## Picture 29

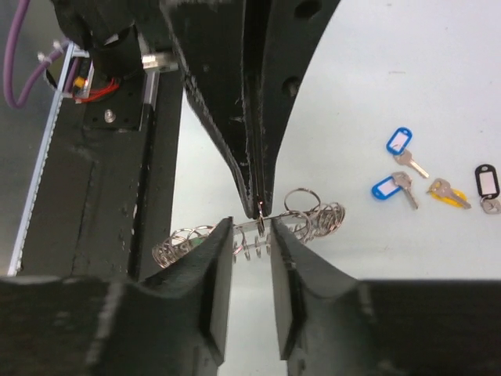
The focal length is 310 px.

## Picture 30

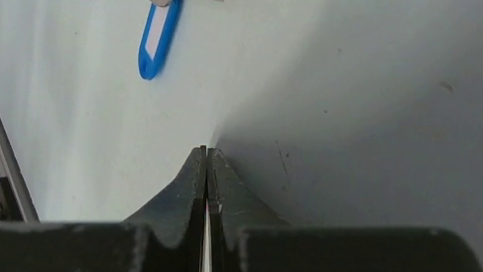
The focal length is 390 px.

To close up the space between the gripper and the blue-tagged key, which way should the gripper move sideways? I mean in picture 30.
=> Left.
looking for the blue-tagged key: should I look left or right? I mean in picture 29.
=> Right.
